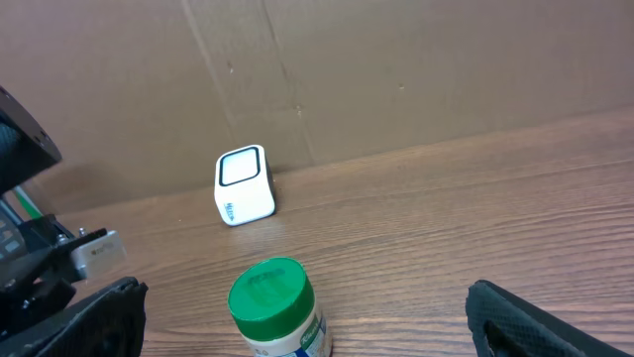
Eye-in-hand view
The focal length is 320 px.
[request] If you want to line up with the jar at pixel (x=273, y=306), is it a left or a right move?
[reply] left
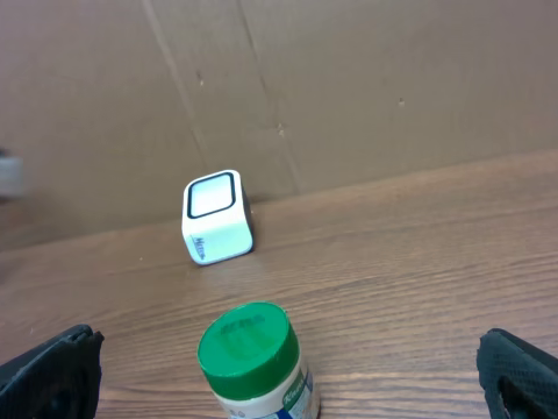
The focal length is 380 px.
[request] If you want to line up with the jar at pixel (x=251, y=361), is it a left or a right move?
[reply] left
